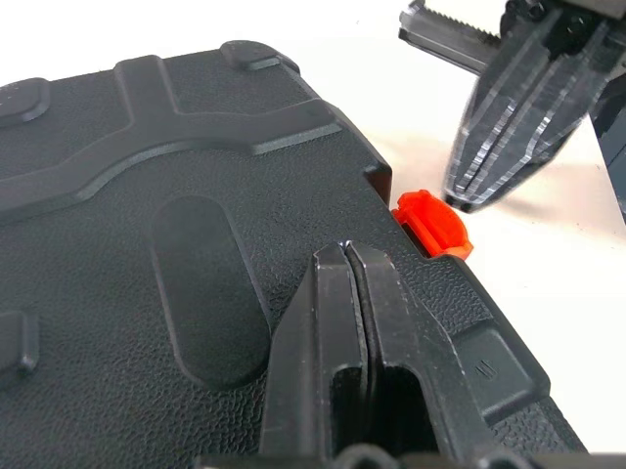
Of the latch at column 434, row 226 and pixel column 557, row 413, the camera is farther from the latch at column 434, row 226.
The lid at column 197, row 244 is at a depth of 10.7 centimeters.
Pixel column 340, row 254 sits 9.2 centimeters from the camera.
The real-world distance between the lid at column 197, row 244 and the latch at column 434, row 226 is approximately 7.2 centimeters.
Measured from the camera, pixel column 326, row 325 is 6.4 centimeters away.
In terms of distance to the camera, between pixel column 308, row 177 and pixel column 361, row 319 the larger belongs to pixel column 308, row 177.
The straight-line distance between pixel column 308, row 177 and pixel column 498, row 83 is 6.1 centimeters.
